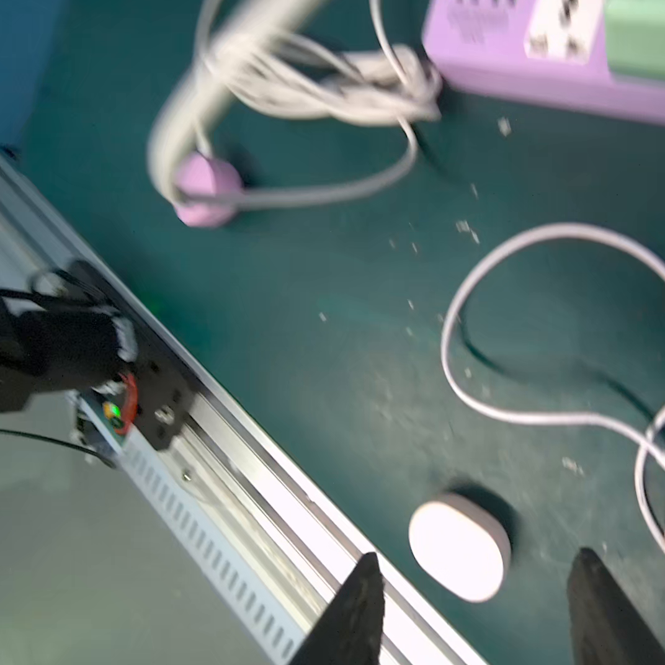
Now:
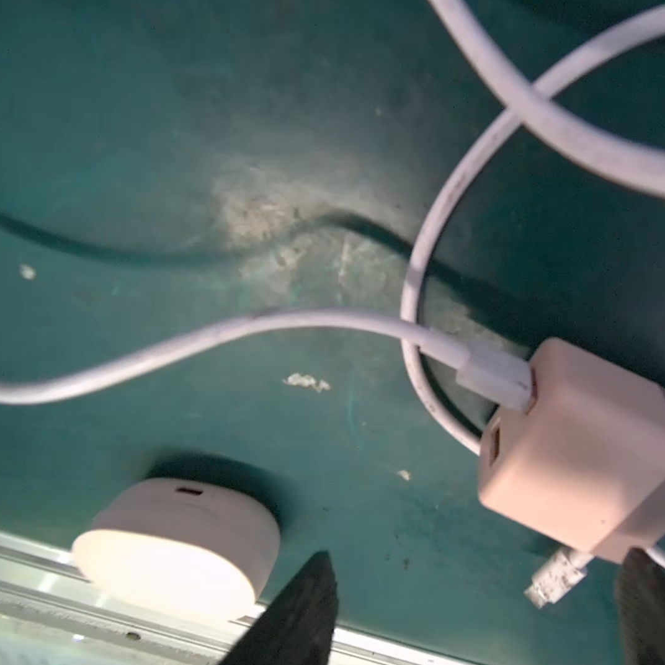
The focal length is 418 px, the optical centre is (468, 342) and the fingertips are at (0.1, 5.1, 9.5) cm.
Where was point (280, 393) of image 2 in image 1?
[552, 468]
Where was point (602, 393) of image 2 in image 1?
out of view
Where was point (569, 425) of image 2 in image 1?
out of view
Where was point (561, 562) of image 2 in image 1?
out of view
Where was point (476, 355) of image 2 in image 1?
out of view
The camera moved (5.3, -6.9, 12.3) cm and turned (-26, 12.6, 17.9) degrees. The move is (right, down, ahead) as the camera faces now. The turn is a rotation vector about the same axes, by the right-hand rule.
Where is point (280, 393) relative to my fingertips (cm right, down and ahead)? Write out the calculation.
Match in image 1: (552, 468)
Lens distortion: small
Without the rotation = (552, 468) rotated by (26, -12.6, -17.9) degrees = (462, 259)
Parallax in x = 462 − 280 = 182 px
Pixels from centre = 462 − 468 = -6 px
Depth = (focal length × move right − pixels from centre × move ahead) / parallax = (418 × 5.3 − (-6) × 12.3) / 182 = (2215.4 − (-73.8)) / 182 = 2289.2 / 182 = 12.6 cm
Right of the camera = (x − centre x) × depth / focal length = (280 − 468) × 12.6 / 418 = -5.7 cm
Down from the camera = (y − centre y) × depth / focal length = (393 − 342) × 12.6 / 418 = 1.5 cm
From the fingertips = (right, down, depth) − fingertips = (-5.7, 1.5, 12.6) − (0.1, 5.1, 9.5) = (-5.8, -3.6, 3.1) cm
If I closed now, would that point be between the fingertips? no
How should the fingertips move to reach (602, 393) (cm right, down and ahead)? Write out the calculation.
Match in image 1: out of view, so can't triangulate
Depth by eye ≈ 9.2 cm
Right of the camera = (x − centre x) × depth / focal length = (602 − 468) × 9.2 / 418 = 2.9 cm
Down from the camera = (y − centre y) × depth / focal length = (393 − 342) × 9.2 / 418 = 1.1 cm
From the fingertips = (right, down, depth) − fingertips = (2.9, 1.1, 9.2) − (0.1, 5.1, 9.5) = (2.8, -4.0, -0.3) cm
If I closed now, would that point be between the fingertips? no
